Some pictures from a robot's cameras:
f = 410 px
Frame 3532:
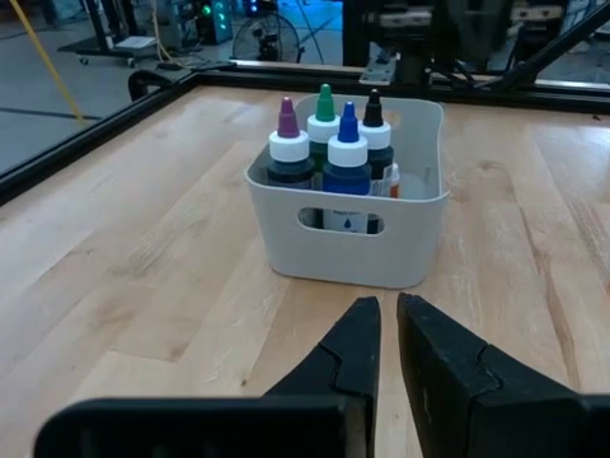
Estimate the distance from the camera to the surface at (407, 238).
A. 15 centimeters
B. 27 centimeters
B
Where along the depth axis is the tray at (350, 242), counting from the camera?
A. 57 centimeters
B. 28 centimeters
B
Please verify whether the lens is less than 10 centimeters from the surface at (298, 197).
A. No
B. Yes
A
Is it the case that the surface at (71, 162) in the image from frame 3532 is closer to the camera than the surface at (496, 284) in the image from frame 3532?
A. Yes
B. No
B
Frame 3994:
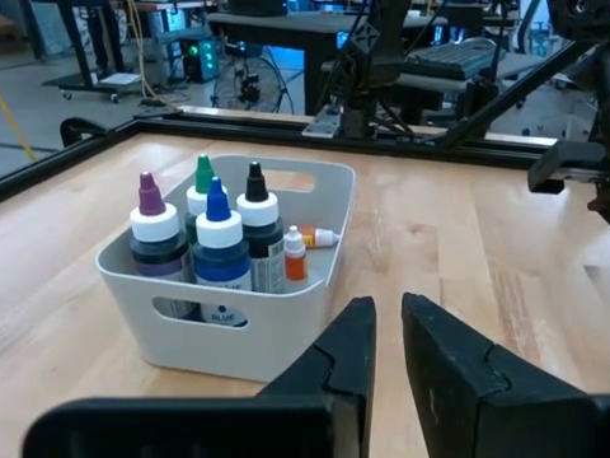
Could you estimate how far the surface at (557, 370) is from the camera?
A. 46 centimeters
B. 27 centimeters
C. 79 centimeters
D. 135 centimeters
B
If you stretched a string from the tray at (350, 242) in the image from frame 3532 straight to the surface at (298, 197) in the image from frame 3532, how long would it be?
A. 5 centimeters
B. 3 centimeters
A
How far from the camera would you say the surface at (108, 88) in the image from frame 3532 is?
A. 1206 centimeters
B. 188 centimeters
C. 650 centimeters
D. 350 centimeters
D
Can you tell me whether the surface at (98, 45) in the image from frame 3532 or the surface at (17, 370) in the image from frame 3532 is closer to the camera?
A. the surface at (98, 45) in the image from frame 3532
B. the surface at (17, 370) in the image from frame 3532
B
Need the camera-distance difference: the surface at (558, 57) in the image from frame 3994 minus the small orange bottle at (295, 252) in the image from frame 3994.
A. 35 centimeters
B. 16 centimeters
B
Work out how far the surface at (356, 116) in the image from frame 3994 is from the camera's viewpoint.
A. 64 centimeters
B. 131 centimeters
A
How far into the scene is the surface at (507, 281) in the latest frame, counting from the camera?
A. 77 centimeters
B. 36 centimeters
B
